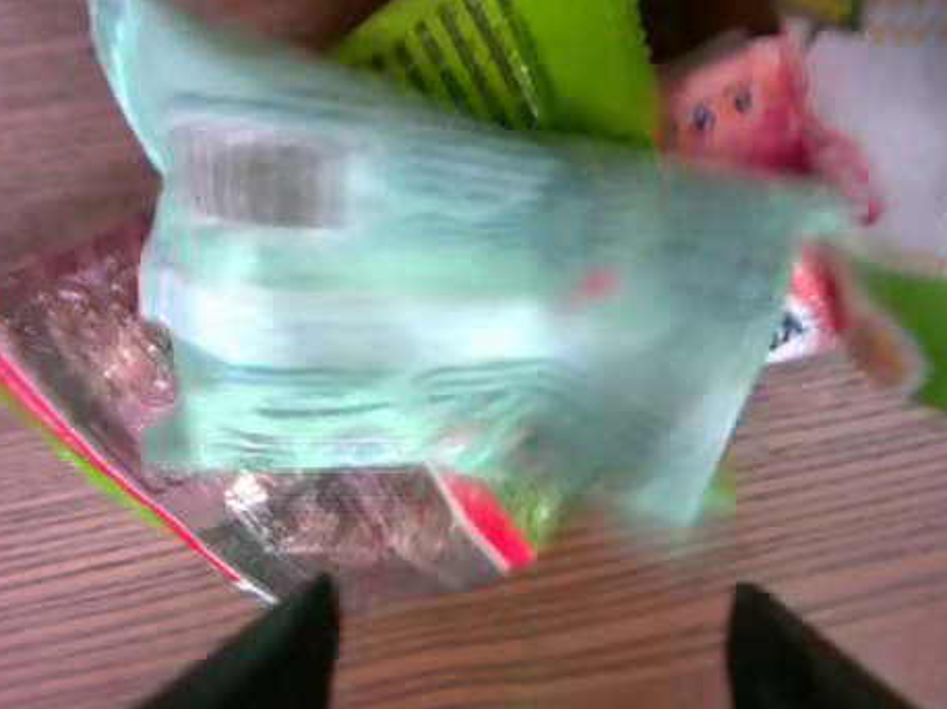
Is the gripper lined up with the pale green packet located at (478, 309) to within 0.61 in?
no
